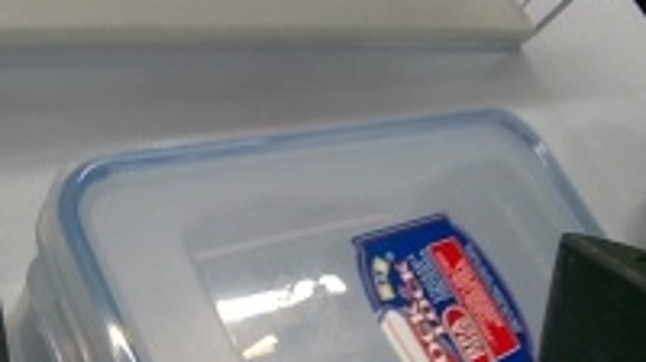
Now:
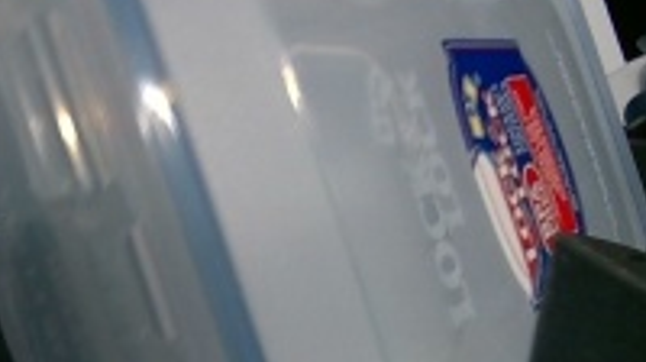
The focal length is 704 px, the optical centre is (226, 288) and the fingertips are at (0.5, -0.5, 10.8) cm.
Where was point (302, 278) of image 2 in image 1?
out of view
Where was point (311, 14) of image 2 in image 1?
[230, 255]
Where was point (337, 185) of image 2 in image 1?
[250, 359]
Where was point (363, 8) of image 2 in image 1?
[278, 236]
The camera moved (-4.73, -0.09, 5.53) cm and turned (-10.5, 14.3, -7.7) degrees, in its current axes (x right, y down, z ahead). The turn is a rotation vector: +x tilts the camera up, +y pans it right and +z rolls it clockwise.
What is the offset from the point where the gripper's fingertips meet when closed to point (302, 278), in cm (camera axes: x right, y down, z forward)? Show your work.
In image 1: out of view, so can't triangulate
Depth by eye ~ 8.3 cm
Right of the camera = (x - centre x) * depth / focal length = (302 - 226) * 8.3 / 704 = 0.9 cm
Down from the camera = (y - centre y) * depth / focal length = (278 - 288) * 8.3 / 704 = -0.1 cm
Offset = (right, down, depth) - fingertips = (0.9, -0.1, 8.3) - (0.5, -0.5, 10.8) = (0.4, 0.4, -2.5) cm
If I closed now, would that point be between the fingertips? yes
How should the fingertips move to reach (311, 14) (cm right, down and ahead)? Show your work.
In image 1: (230, 255)
Lens distortion: small
Without the rotation = (230, 255) rotated by (10.5, -14.3, 7.7) degrees = (62, 108)
Shift in x = 62 - 311 = -249 px
Pixels from centre = 62 - 226 = -164 px
Depth = (focal length * move right - pixels from centre * move ahead) / shift = (704 * (-4.73) - (-164) * 5.53) / (-249) = (-3329.92 - (-906.92)) / (-249) = -2423 / (-249) = 9.7 cm
Right of the camera = (x - centre x) * depth / focal length = (311 - 226) * 9.7 / 704 = 1.2 cm
Down from the camera = (y - centre y) * depth / focal length = (14 - 288) * 9.7 / 704 = -3.8 cm
Offset = (right, down, depth) - fingertips = (1.2, -3.8, 9.7) - (0.5, -0.5, 10.8) = (0.7, -3.3, -1.1) cm
If I closed now, would that point be between the fingertips? no
